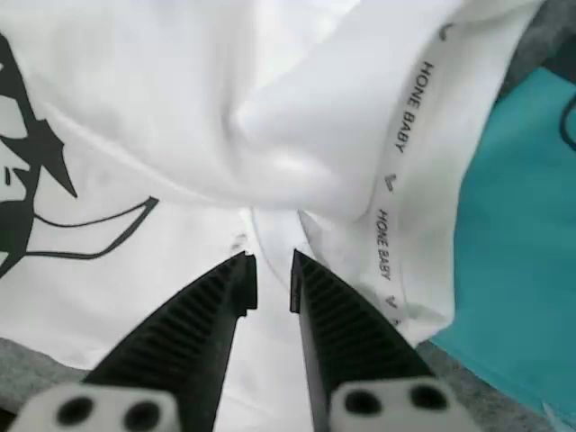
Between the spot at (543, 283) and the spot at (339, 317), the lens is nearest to the spot at (339, 317).
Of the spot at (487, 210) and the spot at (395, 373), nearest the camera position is the spot at (395, 373).
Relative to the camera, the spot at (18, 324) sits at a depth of 210 millimeters.
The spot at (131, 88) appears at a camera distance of 126 millimeters.
